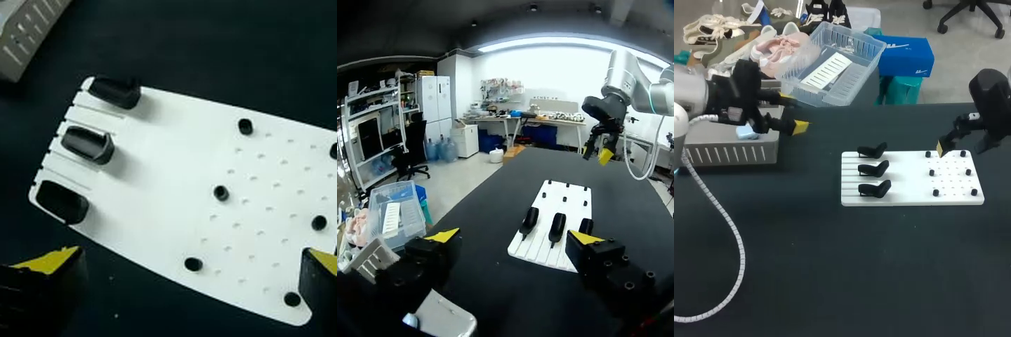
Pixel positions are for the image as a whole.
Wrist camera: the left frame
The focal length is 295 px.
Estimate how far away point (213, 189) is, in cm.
23.9
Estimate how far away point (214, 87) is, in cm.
28.7
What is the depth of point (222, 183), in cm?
23.8
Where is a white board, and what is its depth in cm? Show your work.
Position in the image: (160, 158)
Opposite edges: (162, 277), (222, 104)
Size in the image = sqrt((222 - 162)**2 + (277 - 104)**2) = 183 px
Real size ~ 16.0 cm
Depth = focal length * real size / size in the image = 295 * 16.0 / 183 = 25.8 cm
